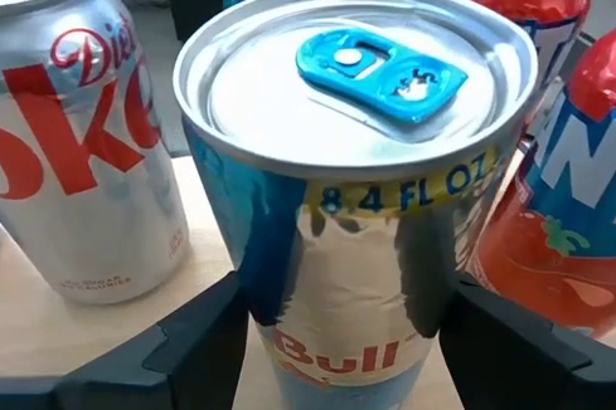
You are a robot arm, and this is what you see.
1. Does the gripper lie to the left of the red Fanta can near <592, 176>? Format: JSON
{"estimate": true}
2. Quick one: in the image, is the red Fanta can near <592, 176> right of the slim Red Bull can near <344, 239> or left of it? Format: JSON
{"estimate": "right"}
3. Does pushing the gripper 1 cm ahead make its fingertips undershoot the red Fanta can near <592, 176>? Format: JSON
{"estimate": true}
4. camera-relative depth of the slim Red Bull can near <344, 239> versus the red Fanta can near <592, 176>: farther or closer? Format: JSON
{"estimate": "closer"}
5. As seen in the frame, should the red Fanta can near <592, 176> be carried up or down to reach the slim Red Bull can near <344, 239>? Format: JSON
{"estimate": "down"}
